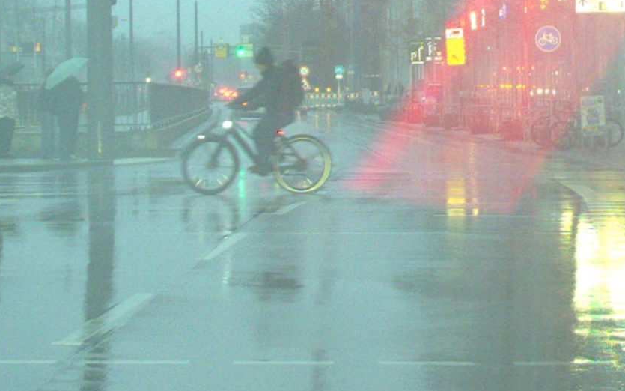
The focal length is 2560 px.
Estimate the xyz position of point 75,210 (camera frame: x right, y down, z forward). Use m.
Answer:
(-3.64, 0.22, 39.76)

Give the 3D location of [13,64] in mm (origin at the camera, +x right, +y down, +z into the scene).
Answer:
(-4615, -2021, 39751)

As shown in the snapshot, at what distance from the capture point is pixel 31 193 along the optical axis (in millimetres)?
39865

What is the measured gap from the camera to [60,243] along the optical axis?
40.0 meters

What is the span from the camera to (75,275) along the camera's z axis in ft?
131

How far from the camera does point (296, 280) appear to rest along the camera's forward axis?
1229 inches

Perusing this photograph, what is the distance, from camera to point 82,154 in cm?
4482

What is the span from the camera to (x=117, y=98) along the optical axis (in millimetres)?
45726

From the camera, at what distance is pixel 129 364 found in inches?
515

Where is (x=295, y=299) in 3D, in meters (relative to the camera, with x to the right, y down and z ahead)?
(-0.20, 1.25, 31.18)

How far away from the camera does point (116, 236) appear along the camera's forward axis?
1793 inches

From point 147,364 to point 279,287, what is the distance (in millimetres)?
18298

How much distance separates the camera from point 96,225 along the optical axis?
4480 centimetres
